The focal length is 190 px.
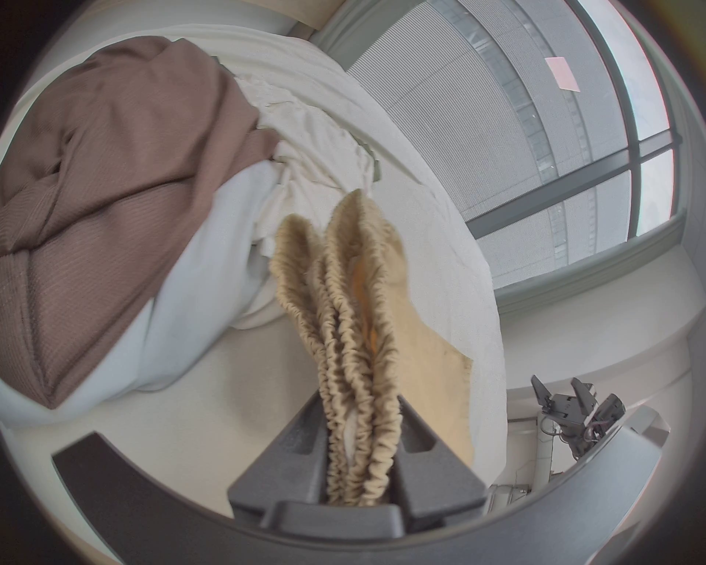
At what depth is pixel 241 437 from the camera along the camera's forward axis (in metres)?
0.098

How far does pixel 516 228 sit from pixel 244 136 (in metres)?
1.790

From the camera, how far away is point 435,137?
2.947 feet

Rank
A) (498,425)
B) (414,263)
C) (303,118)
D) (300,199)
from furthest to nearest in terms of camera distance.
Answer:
(498,425) > (414,263) > (303,118) > (300,199)

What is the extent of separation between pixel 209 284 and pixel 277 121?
6.68 inches

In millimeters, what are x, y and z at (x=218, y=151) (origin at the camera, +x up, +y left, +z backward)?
(93, 95, -100)

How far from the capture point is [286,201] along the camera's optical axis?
0.143 m

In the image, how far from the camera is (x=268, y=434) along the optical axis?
0.111 metres

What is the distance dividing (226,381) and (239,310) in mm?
51

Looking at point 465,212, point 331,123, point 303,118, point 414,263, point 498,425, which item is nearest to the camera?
point 303,118

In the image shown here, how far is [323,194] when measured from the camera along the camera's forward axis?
0.569 feet

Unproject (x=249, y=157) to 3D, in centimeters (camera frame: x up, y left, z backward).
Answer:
(10.4, 8.5, -12.8)

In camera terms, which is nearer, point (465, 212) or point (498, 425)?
point (498, 425)

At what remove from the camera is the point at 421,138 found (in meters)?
0.919

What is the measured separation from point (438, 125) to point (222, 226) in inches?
50.16

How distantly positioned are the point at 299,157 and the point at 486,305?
3.127 ft

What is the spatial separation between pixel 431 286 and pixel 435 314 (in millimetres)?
59

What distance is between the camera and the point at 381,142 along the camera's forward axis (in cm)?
42.7

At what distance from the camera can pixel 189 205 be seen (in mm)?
89

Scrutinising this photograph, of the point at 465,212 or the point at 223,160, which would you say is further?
the point at 465,212

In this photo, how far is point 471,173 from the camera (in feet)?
3.316

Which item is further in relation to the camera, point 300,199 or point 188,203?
point 300,199

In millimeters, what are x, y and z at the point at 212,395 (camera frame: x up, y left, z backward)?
(-76, 94, -98)
